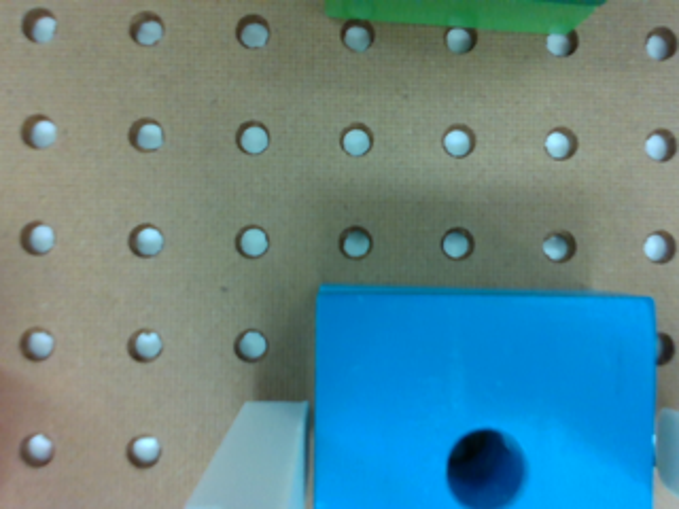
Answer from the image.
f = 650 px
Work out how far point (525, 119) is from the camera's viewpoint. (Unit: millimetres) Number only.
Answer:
161
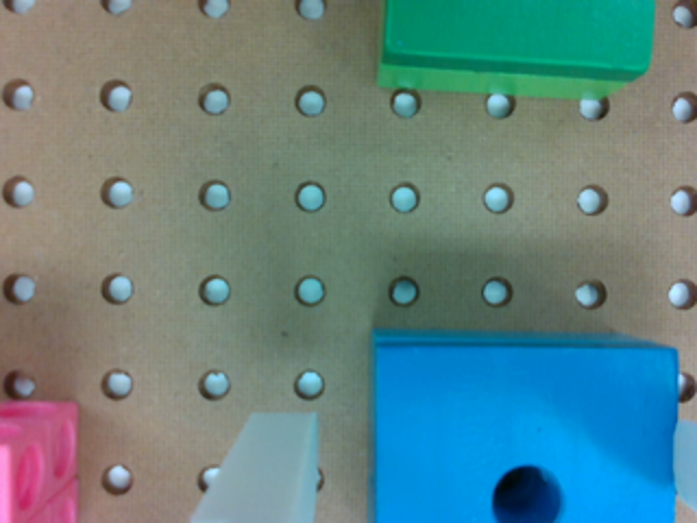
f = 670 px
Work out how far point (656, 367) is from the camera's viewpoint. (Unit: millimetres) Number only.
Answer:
151
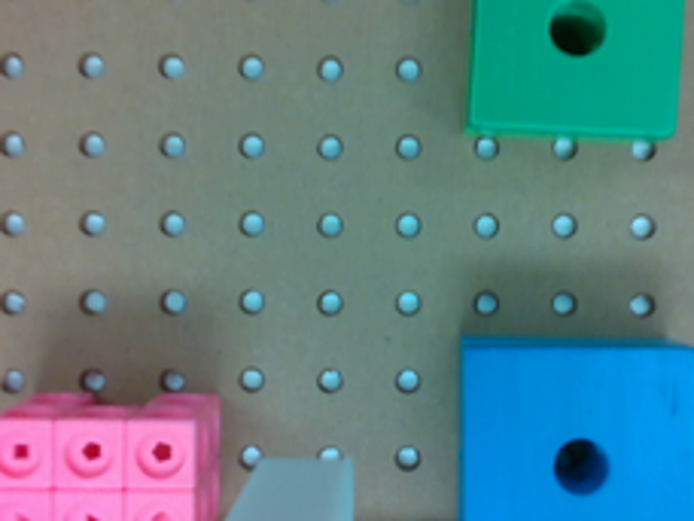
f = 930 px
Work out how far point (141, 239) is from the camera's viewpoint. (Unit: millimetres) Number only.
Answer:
305
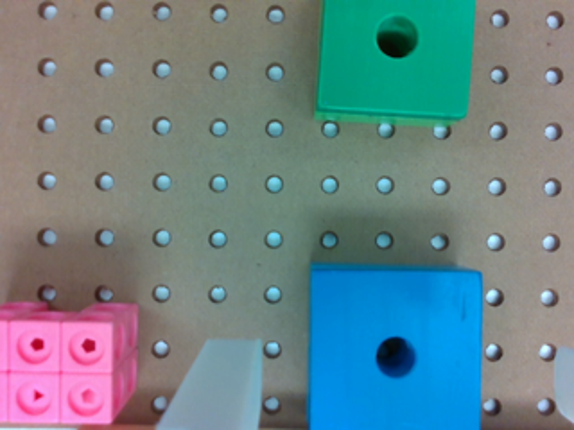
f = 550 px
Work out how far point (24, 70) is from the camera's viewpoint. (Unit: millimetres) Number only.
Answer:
247
